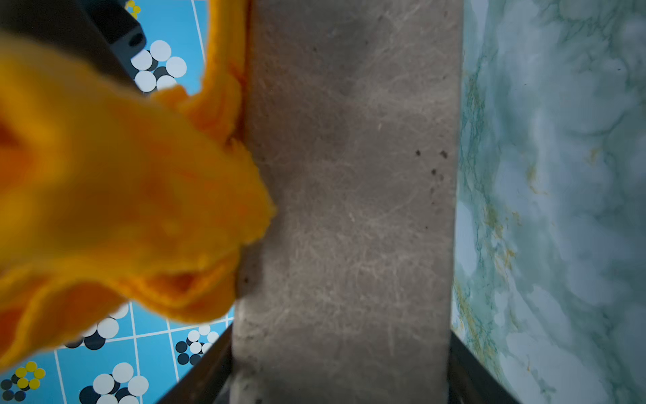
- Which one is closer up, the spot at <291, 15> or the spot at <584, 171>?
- The spot at <291, 15> is nearer the lens.
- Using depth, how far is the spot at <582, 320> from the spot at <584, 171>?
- Approximately 3.9 inches.
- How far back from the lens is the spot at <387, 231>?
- About 2.6 inches from the camera.
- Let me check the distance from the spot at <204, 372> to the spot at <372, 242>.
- I get 2.6 inches.
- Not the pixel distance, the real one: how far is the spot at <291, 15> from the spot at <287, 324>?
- That's roughly 3.4 inches.
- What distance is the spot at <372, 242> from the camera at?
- Roughly 2.6 inches.
